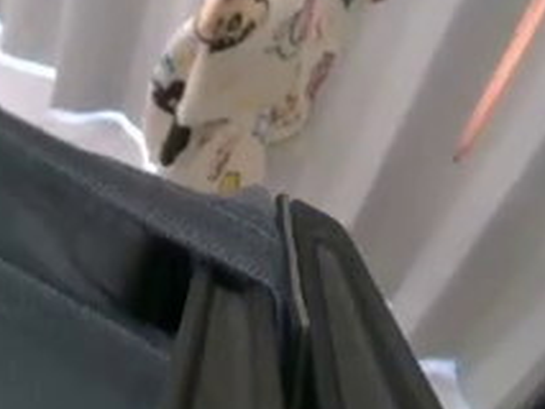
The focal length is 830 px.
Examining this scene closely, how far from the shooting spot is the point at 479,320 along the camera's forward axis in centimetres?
135.5

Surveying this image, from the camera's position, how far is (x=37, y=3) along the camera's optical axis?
163.6 centimetres

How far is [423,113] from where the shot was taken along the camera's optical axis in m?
1.26

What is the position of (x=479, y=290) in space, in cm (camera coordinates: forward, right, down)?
(131.3, 31.8, 13.4)

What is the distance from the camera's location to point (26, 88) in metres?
1.68

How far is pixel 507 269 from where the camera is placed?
1.28m

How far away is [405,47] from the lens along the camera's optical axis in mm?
1246

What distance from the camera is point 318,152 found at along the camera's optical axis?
1448mm

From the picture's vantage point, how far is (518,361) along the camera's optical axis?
4.338 feet

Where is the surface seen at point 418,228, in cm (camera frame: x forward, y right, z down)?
(138.4, 23.5, 4.0)

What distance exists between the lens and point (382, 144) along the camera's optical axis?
132.4 centimetres

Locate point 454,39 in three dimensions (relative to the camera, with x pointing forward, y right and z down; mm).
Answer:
(1188, 248, -229)
